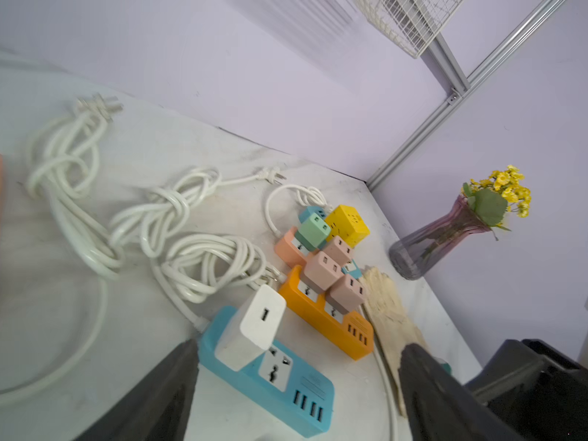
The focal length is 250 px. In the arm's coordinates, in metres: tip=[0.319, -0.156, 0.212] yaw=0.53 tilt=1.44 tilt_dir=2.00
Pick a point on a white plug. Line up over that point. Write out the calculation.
White plug: pixel (246, 340)
Where the gripper would land: below the image
Offset right in the image ≈ 0.018 m
Offset up in the image ≈ 0.062 m
Image right, in the arm's axes = (cos(yaw), sin(yaw)) = (cos(0.53), sin(0.53)) = (0.863, 0.506)
Image up, in the arm's axes = (-sin(yaw), cos(yaw)) = (-0.506, 0.863)
Move = offset right * image right + offset up * image up = 0.018 * (0.863, 0.506) + 0.062 * (-0.506, 0.863) = (-0.016, 0.063) m
New position = tip + move = (0.319, -0.156) + (-0.016, 0.063) = (0.303, -0.093) m
Length of the move = sqrt((-0.016)^2 + 0.063^2) = 0.065 m
Lined up before moving (within 0.02 m)? 0.065 >= 0.02, so no
